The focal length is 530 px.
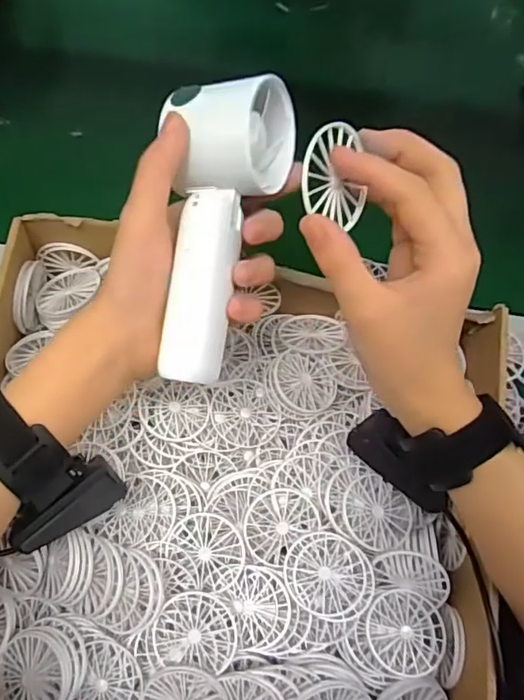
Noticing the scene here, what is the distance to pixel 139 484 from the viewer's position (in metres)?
0.34

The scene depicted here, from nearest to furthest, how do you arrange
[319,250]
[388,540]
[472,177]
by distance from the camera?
[319,250], [388,540], [472,177]

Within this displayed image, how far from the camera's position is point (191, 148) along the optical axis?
0.908 feet

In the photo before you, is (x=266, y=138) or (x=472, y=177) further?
(x=472, y=177)

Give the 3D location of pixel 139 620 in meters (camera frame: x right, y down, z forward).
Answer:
(-0.075, 0.166, 0.301)

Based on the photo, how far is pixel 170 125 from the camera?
269 mm

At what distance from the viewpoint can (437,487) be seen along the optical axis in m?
0.31

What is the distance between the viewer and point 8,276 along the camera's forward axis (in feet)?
1.14

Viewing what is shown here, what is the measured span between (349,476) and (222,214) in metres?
0.20

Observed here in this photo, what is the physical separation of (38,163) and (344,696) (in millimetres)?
1071

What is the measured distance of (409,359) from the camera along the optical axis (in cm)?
28.4

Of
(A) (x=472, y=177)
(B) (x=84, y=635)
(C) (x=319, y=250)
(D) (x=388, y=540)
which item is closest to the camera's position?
(C) (x=319, y=250)

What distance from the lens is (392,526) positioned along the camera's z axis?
362mm

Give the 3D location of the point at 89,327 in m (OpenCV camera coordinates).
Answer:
(-0.092, -0.011, 0.272)

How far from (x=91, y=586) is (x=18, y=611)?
0.183 ft

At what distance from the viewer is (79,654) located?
29.0 cm

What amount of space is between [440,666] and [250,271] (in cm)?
27.4

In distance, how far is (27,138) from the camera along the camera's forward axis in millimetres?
1033

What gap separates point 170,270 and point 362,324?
10.3 centimetres

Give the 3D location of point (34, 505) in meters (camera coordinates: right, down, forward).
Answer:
(-0.130, 0.088, 0.279)

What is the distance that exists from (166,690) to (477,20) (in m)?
0.85

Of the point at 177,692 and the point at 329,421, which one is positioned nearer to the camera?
the point at 177,692
